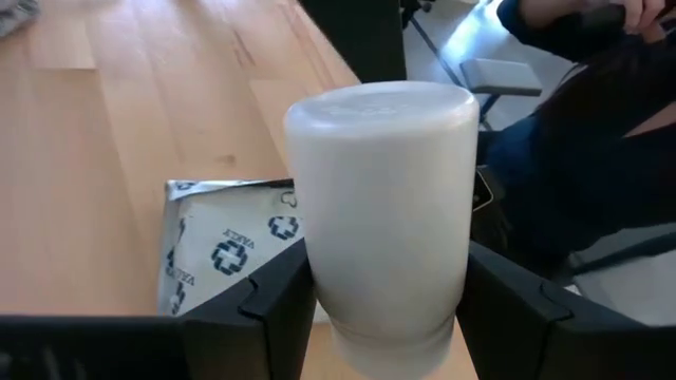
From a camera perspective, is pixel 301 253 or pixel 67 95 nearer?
pixel 301 253

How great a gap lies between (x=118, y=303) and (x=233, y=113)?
0.210 metres

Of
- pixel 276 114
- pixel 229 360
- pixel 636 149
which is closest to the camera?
pixel 229 360

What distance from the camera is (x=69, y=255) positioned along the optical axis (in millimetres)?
236

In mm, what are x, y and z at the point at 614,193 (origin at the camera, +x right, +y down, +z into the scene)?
(415, 1, 513)

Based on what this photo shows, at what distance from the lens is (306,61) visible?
0.457 m

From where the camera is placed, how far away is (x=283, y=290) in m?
0.070

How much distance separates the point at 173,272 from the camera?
0.227m

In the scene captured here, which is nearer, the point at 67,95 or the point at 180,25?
the point at 67,95

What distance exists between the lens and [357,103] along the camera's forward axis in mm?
78

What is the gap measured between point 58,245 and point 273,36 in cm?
34.4

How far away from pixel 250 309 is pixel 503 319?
51mm

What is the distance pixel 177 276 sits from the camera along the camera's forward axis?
0.735 ft

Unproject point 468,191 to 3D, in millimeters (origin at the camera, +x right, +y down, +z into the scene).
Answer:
(29, 0, 79)

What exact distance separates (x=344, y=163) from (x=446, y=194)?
23 mm

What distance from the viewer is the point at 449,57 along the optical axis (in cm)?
236.7

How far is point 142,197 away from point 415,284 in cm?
26.9

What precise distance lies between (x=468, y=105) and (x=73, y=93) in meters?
0.355

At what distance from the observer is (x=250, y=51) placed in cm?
42.1

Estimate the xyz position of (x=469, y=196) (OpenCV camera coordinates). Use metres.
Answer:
(0.030, 0.001, 0.080)

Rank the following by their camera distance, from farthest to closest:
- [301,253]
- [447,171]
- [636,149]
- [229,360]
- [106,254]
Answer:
[636,149], [106,254], [301,253], [447,171], [229,360]

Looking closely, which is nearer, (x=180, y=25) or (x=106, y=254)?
(x=106, y=254)

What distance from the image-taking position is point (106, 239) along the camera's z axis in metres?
0.251
